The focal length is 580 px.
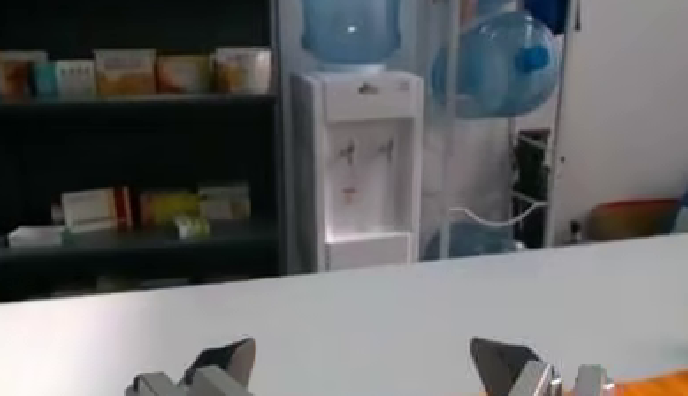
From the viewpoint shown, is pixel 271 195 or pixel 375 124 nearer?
pixel 375 124

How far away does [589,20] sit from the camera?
1.983 meters

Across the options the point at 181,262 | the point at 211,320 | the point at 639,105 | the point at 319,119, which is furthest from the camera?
the point at 639,105

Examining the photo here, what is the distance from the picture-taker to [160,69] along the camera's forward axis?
1604mm

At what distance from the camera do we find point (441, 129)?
6.086 ft

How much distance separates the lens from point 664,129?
7.183 ft

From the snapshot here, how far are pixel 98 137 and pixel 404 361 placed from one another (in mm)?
1491

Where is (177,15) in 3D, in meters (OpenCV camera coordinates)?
(-0.471, -0.516, 1.653)

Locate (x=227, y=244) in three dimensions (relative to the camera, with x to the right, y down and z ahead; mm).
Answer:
(-321, 129, 1594)

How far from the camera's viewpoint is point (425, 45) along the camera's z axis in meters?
1.661

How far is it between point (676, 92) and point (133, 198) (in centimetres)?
194.7

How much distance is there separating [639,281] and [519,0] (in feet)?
4.303

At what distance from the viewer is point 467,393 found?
1.291 ft

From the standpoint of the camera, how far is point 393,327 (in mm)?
474

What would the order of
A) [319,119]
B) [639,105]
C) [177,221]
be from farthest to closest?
[639,105], [177,221], [319,119]

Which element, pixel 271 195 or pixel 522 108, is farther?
pixel 271 195

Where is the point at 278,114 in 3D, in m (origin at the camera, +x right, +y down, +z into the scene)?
(-0.170, -0.216, 1.514)

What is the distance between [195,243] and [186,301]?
1069mm

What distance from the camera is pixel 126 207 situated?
168.7 centimetres

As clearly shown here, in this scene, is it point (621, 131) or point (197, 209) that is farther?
point (621, 131)

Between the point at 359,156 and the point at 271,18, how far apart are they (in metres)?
0.435

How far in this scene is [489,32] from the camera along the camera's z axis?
159.1cm

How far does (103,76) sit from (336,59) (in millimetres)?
627
